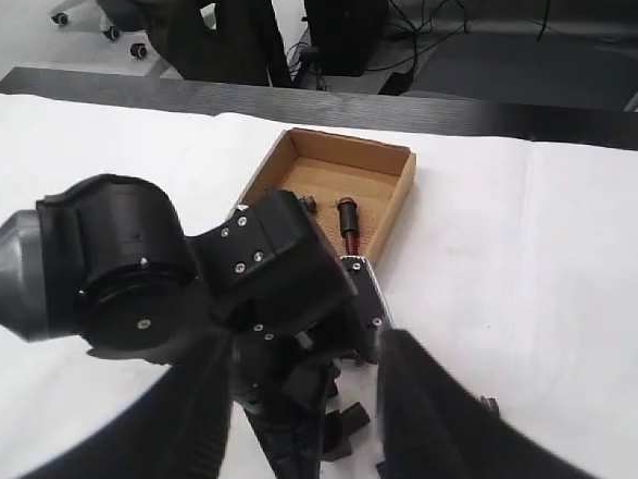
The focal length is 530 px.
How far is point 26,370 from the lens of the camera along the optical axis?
20.31 inches

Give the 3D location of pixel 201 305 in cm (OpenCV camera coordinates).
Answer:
(-5.5, 3.1, 25.1)

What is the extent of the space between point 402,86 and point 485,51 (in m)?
0.571

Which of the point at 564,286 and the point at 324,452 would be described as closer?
the point at 324,452

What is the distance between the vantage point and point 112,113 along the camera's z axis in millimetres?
740

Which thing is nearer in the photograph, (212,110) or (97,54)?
(212,110)

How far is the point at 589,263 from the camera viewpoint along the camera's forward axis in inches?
19.05

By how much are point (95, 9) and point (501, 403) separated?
8.320 ft

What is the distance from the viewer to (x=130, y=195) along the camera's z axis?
239 mm

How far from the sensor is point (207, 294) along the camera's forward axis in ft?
0.830

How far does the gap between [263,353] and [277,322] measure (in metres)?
0.038

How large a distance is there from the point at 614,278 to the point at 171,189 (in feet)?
1.534

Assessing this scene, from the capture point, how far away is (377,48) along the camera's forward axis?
1873mm

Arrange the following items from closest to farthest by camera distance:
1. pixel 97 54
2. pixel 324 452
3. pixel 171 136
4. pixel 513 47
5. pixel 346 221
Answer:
1. pixel 324 452
2. pixel 346 221
3. pixel 171 136
4. pixel 513 47
5. pixel 97 54

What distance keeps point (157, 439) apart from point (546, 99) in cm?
108.7

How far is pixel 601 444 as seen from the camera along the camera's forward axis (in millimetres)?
397

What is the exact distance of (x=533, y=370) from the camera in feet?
1.433

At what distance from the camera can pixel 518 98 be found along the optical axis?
1.032 metres

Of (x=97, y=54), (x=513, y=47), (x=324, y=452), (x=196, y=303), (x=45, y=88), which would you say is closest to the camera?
(x=196, y=303)

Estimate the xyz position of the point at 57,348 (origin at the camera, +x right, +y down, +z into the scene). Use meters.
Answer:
(-0.256, 0.106, 0.525)

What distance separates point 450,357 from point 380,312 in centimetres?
15.9

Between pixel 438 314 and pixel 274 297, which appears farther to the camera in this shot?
pixel 438 314

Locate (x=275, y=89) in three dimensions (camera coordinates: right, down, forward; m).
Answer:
(-0.059, -0.202, 0.713)
